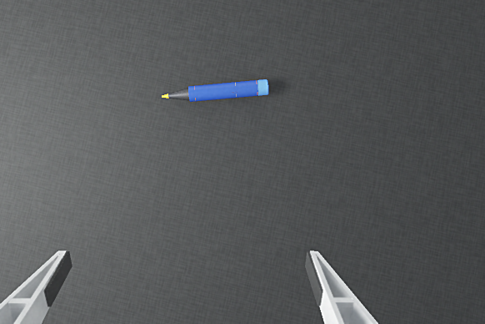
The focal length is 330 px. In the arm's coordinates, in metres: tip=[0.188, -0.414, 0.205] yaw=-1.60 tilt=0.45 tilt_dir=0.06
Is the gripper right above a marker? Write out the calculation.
Marker: at (222, 91)
Going straight down, the gripper lands at: (214, 188)
Gap right in the picture ~ 0.007 m
Gap up in the picture ~ 0.099 m
Picture right, in the arm's axes = (cos(yaw), sin(yaw)) = (cos(-1.60), sin(-1.60)) = (-0.029, -1.000)
Picture up, in the arm's axes = (-sin(yaw), cos(yaw)) = (1.000, -0.029)
Move = gap right * picture right + gap up * picture up = 0.007 * (-0.029, -1.000) + 0.099 * (1.000, -0.029) = (0.099, -0.010) m
New position = tip + move = (0.188, -0.414) + (0.099, -0.010) = (0.287, -0.424) m
Length of the move = sqrt(0.099**2 + (-0.010)**2) = 0.100 m
Lined up (within 0.02 m)? 0.100 >= 0.02, so no
